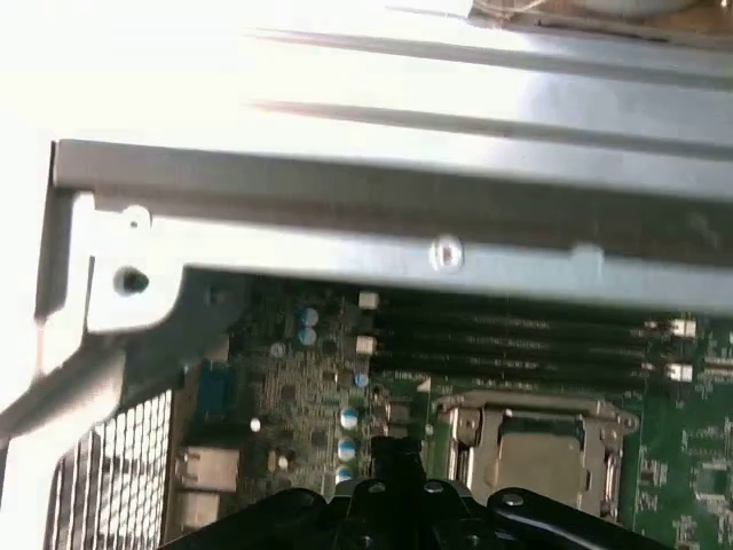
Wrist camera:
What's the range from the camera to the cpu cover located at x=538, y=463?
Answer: Approximately 21.3 cm.
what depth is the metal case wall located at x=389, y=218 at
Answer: That's 7.2 cm.
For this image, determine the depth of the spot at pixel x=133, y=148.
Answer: Somewhere near 7.2 cm.
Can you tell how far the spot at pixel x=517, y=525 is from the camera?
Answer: Depth: 10.2 cm.
